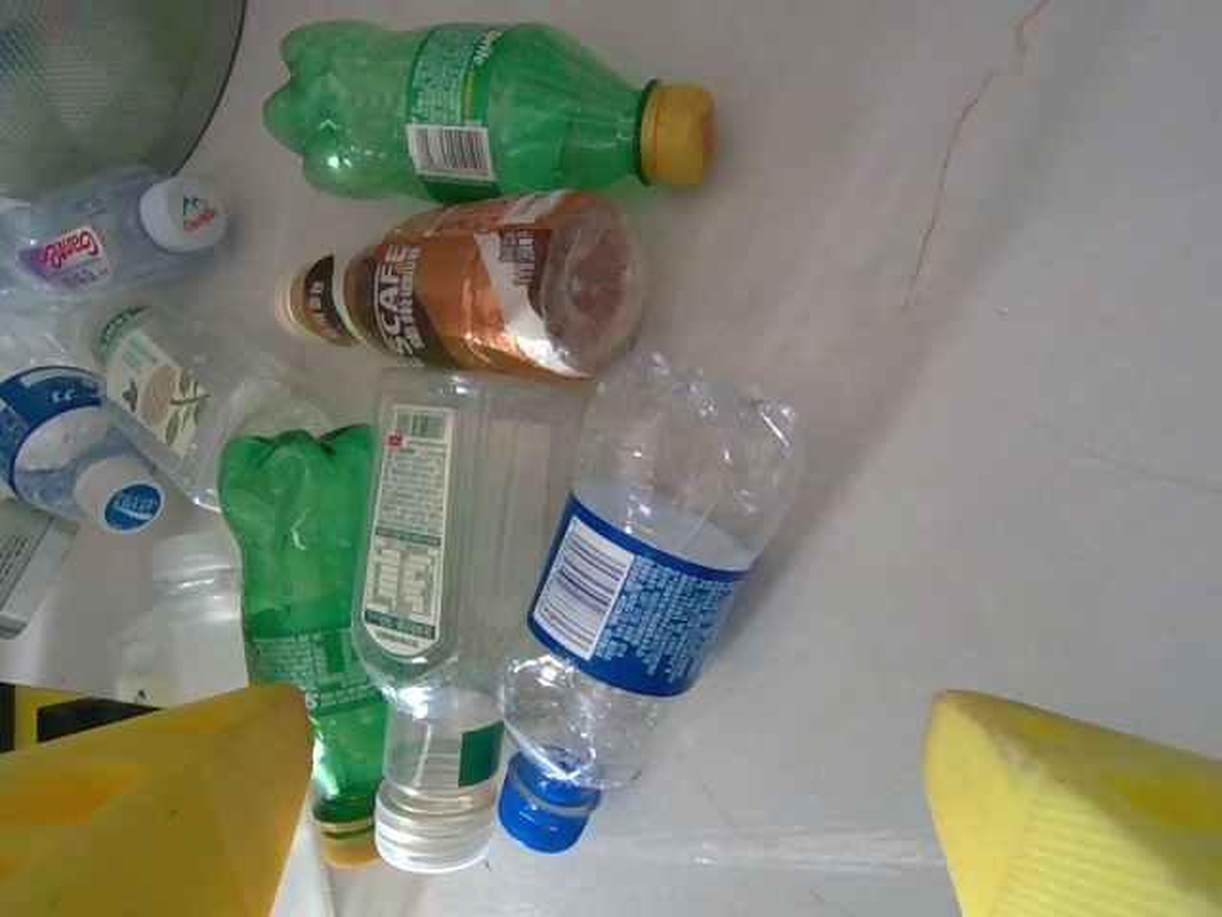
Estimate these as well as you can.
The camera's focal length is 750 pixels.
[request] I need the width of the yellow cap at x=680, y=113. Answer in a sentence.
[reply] The yellow cap at x=680, y=113 has a width of 2.4 cm.
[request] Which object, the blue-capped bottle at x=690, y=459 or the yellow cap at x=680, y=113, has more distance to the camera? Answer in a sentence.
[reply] Of the blue-capped bottle at x=690, y=459 and the yellow cap at x=680, y=113, the one with the larger depth is the yellow cap.
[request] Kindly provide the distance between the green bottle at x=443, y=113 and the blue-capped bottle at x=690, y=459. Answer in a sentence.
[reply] As the crow flies, the green bottle at x=443, y=113 to the blue-capped bottle at x=690, y=459 is 14.0 cm.
